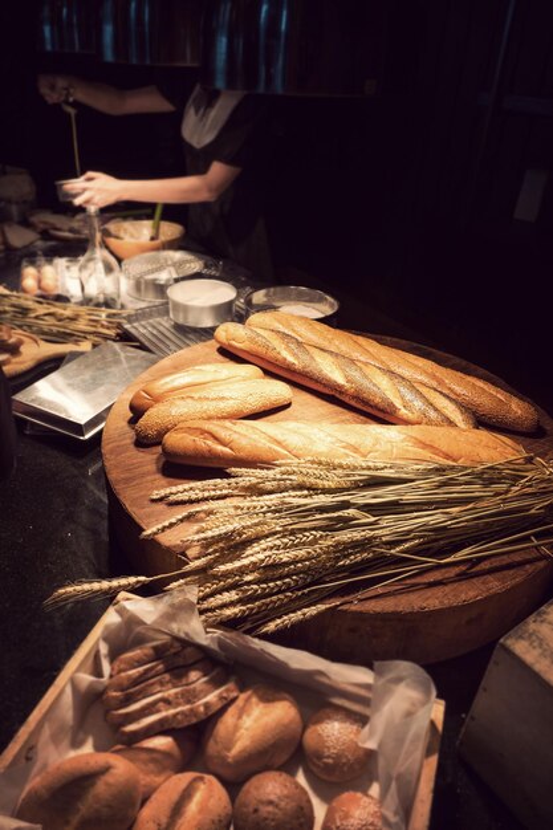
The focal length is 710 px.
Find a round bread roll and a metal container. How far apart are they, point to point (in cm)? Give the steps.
Round bread roll: pixel (253, 733), depth ≈ 73.4 cm
Metal container: pixel (293, 302), depth ≈ 140.1 cm
Offset in the image plane ≈ 55.4 cm
Depth offset = 140.1 − 73.4 = 66.7 cm
Distance = √(offset in the image plane² + depth offset²) = √(55.4² + 66.7²) = 86.7 cm
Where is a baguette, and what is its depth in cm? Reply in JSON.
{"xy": [329, 444], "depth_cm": 96.9}
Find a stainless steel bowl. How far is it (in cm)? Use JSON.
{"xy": [200, 302], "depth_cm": 135.6}
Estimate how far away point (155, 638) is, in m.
0.79
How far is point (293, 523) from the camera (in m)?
0.81
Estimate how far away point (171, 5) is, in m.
1.21
